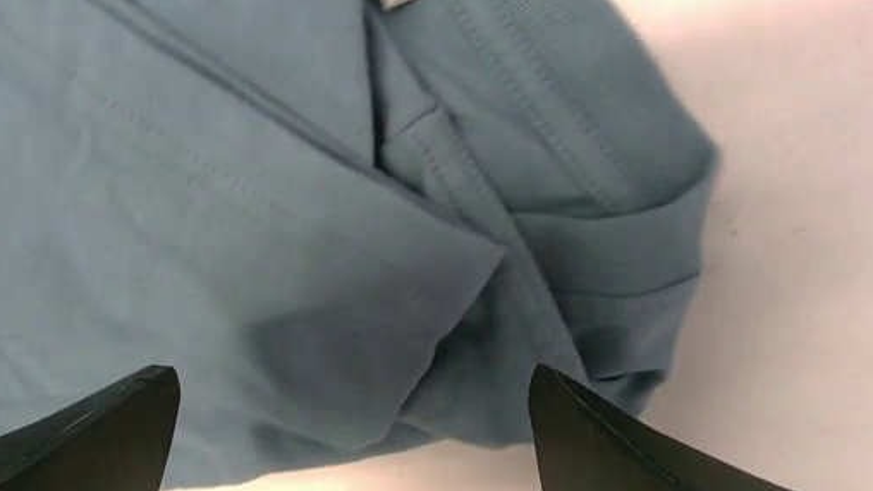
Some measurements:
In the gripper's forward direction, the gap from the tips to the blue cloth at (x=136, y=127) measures 62 millimeters.
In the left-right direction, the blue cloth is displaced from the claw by 56 millimeters to the left.
